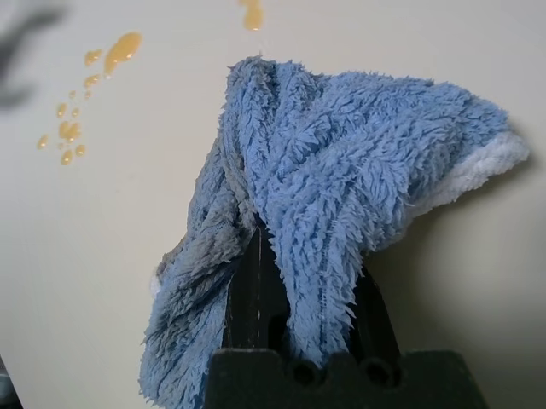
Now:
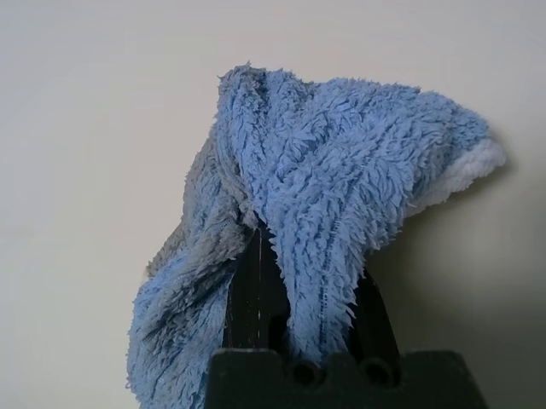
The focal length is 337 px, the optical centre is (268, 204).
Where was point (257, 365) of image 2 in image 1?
on the gripper
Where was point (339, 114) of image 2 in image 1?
moved
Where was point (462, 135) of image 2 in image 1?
moved
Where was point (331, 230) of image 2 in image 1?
moved
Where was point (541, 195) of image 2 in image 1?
out of view
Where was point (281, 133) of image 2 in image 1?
moved
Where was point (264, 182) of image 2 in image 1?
moved
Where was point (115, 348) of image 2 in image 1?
[171, 114]
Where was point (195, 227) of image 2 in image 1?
moved
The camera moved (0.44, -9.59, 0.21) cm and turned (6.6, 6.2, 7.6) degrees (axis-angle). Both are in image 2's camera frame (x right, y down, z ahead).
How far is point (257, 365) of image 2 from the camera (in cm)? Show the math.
Match in image 1: it moves with the camera, so can't triangulate
Depth ≈ 6.2 cm
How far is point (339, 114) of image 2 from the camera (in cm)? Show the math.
Match in image 1: it moved, so can't triangulate
Depth ≈ 10.3 cm
